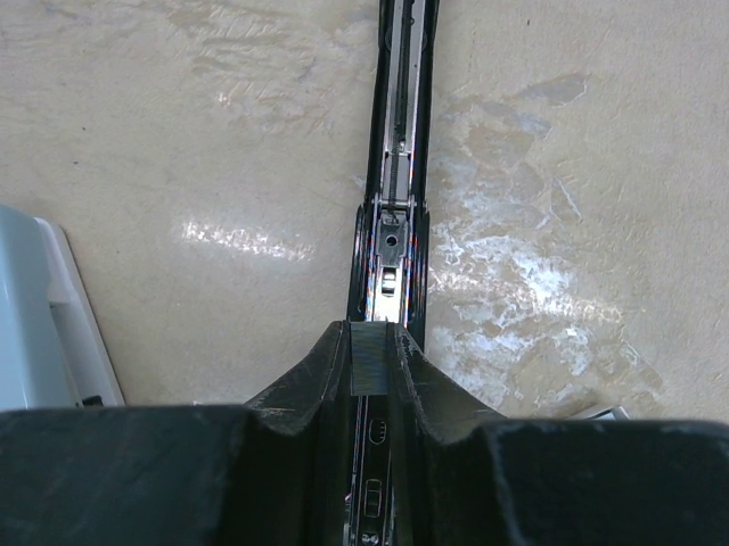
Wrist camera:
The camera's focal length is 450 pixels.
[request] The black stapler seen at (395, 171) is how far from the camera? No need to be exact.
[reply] 177 mm
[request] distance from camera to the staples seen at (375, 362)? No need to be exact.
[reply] 143 mm
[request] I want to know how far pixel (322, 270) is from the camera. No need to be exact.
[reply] 198 mm
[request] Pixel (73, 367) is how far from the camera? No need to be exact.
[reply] 181 mm
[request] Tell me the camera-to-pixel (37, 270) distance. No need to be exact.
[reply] 173 mm
